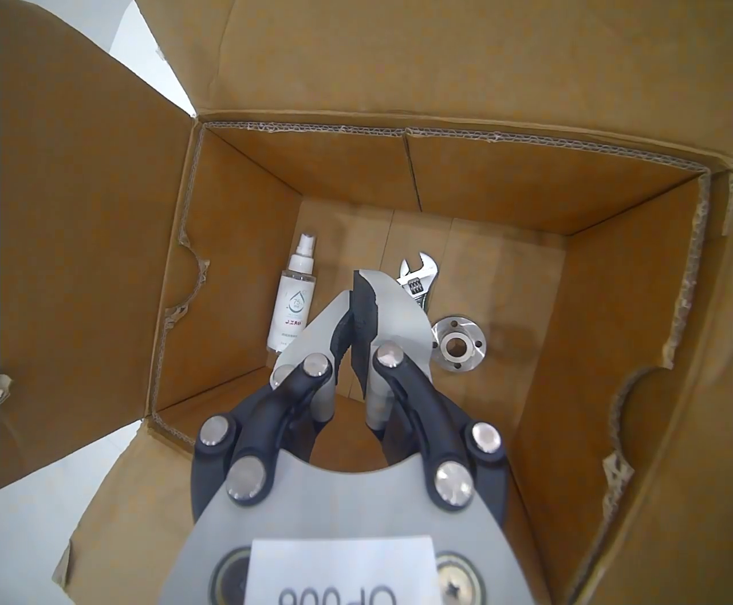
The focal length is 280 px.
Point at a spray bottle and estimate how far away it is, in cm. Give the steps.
Position in the image: (294, 299)
Edge pixels: (278, 290), (312, 297)
Size in the image = sqrt((312 - 278)**2 + (297 - 290)**2) = 35 px
True size ~ 3.6 cm
Distance = focal length * true size / size in the image = 280 * 3.6 / 35 = 28.8 cm
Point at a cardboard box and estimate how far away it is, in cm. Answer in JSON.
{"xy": [535, 145], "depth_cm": 12.6}
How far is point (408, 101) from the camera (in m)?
0.13
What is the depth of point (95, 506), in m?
0.17
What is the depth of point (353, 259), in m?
0.32
